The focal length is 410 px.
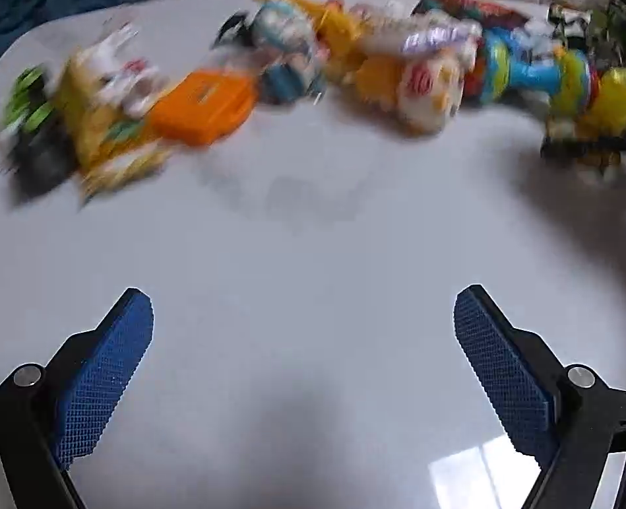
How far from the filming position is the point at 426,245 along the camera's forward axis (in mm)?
238

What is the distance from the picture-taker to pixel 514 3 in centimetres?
57.6

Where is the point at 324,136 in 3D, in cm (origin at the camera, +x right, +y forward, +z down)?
(0.9, 29.5, -8.7)

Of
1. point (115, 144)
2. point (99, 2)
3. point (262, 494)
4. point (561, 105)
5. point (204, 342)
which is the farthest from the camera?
point (99, 2)

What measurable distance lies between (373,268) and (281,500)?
0.434 ft

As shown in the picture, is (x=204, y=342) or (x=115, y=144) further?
(x=115, y=144)

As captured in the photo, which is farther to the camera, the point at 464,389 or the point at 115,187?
the point at 115,187

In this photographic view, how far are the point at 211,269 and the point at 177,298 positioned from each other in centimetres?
2.6

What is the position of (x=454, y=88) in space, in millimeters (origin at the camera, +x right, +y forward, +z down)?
(109, 278, -122)

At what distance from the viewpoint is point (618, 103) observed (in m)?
0.279

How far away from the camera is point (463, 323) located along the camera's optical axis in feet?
0.366

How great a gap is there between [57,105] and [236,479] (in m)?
0.268

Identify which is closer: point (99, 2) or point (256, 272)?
point (256, 272)

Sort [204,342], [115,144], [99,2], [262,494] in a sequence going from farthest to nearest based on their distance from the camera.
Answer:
[99,2], [115,144], [204,342], [262,494]

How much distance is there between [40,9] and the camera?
82.0 centimetres

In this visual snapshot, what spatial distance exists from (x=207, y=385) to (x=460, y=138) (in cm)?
25.6

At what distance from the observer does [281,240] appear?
237mm

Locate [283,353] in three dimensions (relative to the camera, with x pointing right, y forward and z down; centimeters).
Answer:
(-1.4, 19.6, 4.9)

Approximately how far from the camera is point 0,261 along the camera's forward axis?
213mm

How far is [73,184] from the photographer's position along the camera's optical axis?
0.840ft

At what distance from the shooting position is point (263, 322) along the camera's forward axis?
0.205 metres

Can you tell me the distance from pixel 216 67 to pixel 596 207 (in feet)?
1.194

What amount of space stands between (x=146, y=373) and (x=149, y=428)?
1.12 inches
